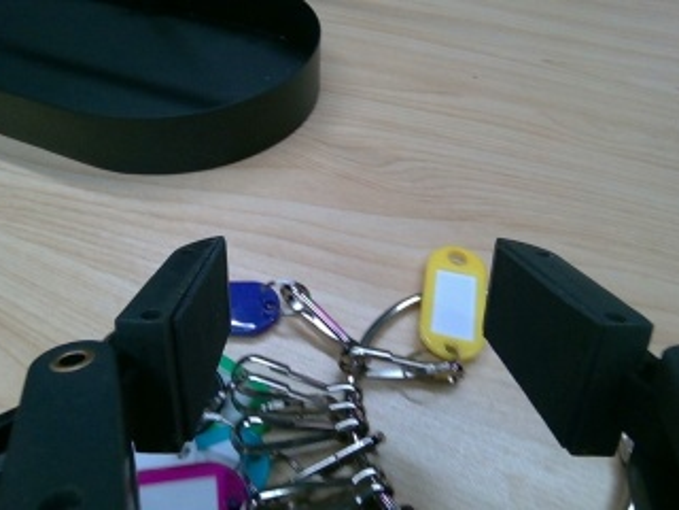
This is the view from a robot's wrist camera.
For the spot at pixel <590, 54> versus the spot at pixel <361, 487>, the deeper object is the spot at pixel <590, 54>.
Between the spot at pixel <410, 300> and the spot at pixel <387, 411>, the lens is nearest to the spot at pixel <387, 411>.
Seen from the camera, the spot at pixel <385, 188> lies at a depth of 20.7 cm.
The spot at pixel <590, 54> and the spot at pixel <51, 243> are 32.6 cm apart.
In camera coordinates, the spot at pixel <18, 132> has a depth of 21.0 cm.
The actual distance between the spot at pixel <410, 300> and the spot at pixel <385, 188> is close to 6.4 cm.
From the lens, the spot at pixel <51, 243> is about 17.6 cm away.
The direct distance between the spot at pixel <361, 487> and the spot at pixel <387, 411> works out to 2.6 cm.
